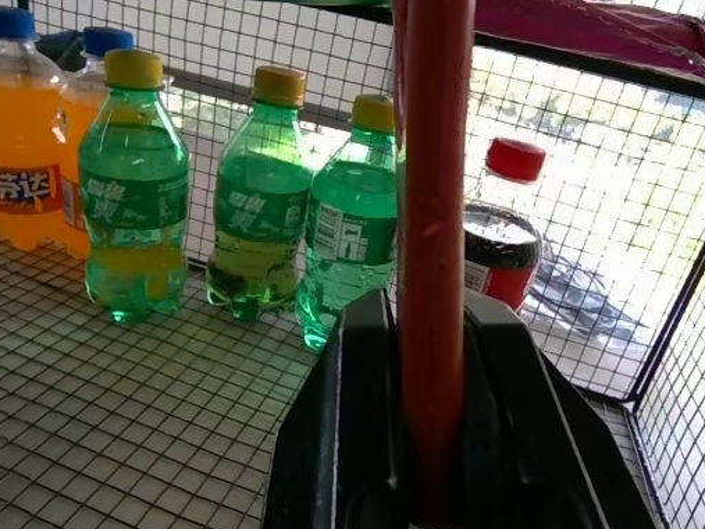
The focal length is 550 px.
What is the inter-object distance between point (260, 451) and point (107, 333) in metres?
0.13

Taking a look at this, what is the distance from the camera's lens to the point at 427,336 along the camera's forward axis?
2.42 inches

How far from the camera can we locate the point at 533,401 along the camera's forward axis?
0.06 metres

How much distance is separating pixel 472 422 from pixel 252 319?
327 mm

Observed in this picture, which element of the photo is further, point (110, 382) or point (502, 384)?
point (110, 382)

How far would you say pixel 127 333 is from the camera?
0.35 m

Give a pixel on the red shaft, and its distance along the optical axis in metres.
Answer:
(433,202), 0.059 metres

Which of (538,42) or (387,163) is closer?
(538,42)

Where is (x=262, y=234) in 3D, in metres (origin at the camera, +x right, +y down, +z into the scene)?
(-0.056, -0.019, 0.340)

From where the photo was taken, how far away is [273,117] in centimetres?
32.8

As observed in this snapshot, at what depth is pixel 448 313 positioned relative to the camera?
61mm

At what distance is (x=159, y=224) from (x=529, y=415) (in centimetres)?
29.5

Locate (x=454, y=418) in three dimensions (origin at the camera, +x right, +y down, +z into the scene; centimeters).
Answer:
(1.2, 1.8, 6.3)

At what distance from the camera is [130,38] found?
346 mm

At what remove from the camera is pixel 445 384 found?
2.45 inches

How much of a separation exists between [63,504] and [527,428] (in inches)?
9.57

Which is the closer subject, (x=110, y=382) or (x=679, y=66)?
(x=679, y=66)

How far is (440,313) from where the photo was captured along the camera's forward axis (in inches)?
2.39
